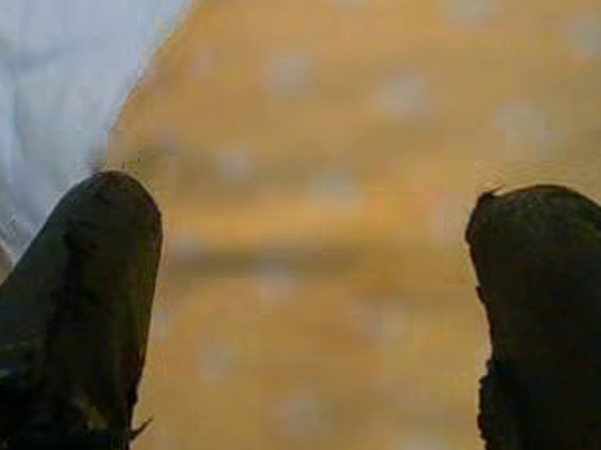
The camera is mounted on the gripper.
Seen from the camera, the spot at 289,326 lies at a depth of 0.201 m.
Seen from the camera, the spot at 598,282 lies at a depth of 0.078 m.
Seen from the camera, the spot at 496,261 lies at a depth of 0.097 m.
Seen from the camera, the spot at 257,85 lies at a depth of 0.227 m.
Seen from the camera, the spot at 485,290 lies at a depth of 0.103 m.
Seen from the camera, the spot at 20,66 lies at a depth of 0.375 m.
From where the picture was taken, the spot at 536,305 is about 0.085 m away.
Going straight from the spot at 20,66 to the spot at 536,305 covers 0.344 m.
